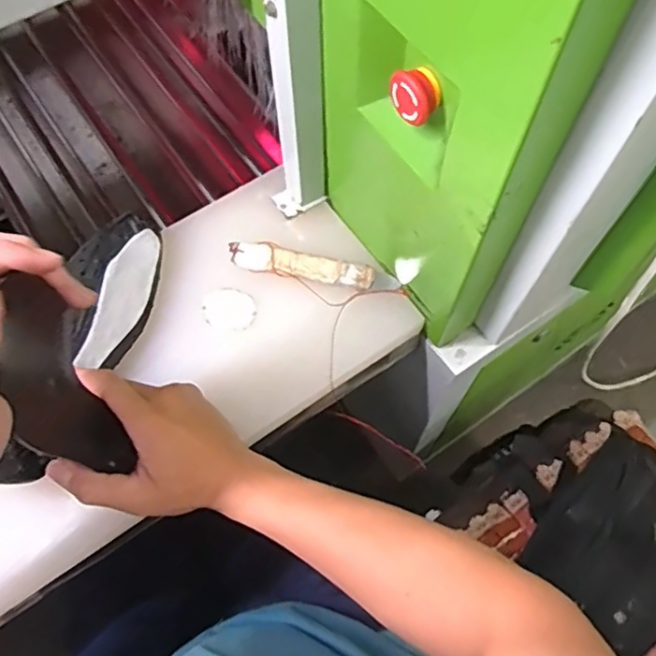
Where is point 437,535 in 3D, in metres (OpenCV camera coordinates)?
(0.076, 0.144, 0.430)

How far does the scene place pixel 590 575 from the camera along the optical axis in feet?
2.075

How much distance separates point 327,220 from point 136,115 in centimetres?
59.3

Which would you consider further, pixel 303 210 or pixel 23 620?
pixel 23 620

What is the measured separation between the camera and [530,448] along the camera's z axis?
0.799 meters

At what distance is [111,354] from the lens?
0.535m

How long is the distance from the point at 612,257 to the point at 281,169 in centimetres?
33.7

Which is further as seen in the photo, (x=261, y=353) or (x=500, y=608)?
(x=261, y=353)

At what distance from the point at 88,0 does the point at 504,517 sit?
1065 mm

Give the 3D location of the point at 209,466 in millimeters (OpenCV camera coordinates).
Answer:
(-92, 107, 478)

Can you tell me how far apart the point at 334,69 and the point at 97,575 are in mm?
1064

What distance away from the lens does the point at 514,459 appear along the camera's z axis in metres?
0.786

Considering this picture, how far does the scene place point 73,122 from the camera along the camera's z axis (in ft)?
3.437

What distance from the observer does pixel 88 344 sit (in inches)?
20.33

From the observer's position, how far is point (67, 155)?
3.310 feet

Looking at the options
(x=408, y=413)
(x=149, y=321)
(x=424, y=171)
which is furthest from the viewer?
(x=408, y=413)

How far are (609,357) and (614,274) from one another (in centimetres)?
86.4

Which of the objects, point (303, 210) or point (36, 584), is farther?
point (303, 210)

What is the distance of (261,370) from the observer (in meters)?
0.569

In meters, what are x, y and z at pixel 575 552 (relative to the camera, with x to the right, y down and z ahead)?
(0.258, 0.233, 0.642)

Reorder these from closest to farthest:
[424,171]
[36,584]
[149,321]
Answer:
[424,171]
[36,584]
[149,321]

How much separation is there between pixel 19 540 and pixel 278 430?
230 millimetres

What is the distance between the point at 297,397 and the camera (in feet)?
1.831
